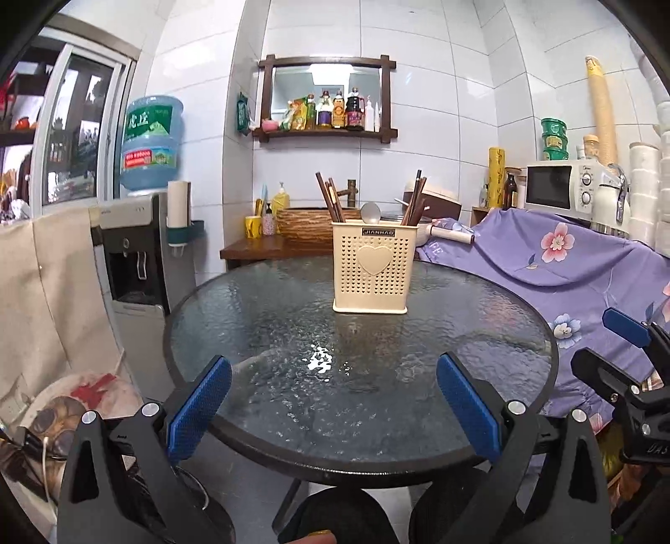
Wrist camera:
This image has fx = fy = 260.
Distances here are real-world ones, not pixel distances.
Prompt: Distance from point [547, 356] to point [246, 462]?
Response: About 1000 millimeters.

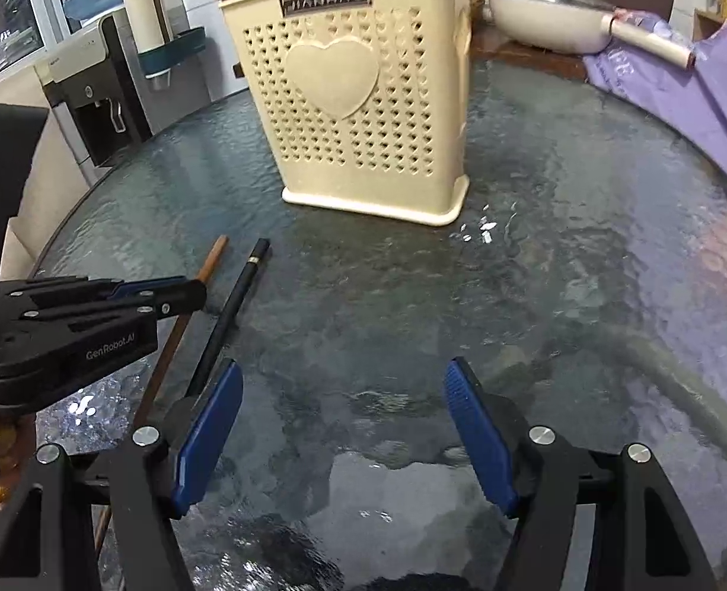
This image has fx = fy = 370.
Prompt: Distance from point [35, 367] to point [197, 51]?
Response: About 919 millimeters.

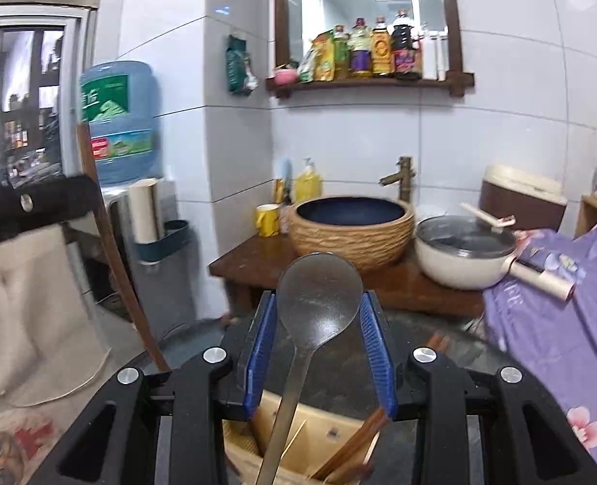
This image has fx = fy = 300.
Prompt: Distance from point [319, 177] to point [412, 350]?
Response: About 1101 millimeters.

